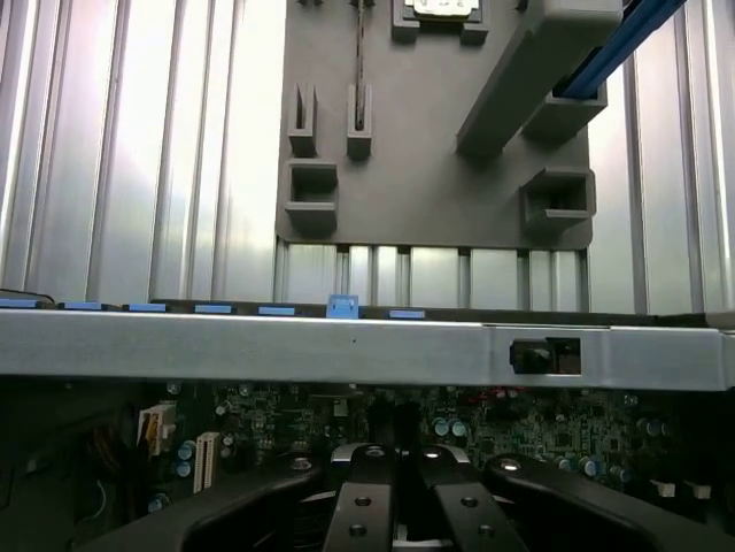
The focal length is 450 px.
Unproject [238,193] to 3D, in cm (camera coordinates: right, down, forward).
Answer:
(-8.6, -5.9, 30.2)

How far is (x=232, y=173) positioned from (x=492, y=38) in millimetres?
205

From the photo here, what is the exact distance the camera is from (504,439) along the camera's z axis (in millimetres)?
265

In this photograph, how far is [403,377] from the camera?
0.392ft

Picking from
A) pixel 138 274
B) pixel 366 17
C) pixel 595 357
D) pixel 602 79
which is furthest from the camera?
pixel 366 17

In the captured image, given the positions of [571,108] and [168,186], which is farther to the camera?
[168,186]

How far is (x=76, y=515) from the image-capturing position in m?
0.201

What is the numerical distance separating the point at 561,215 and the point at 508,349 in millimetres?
168

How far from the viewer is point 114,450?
19.5 centimetres

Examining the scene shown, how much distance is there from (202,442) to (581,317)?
236mm

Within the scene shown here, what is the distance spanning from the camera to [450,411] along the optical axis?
267mm

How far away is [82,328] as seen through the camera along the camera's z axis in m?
0.118

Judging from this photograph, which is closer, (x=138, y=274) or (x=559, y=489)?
(x=559, y=489)

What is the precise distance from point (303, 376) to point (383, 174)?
20.9cm

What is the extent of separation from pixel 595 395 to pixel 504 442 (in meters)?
0.063

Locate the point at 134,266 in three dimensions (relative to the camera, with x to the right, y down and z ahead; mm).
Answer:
(-150, -10, 292)

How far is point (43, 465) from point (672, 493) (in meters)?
0.308

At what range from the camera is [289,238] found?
29.6 cm

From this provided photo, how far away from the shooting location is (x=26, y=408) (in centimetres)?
16.7

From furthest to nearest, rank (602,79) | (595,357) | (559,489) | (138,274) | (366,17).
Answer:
(366,17) → (138,274) → (602,79) → (595,357) → (559,489)

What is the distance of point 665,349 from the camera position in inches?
4.86

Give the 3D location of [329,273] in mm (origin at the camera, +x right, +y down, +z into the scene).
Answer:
(-24, -6, 297)

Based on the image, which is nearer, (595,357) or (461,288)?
(595,357)
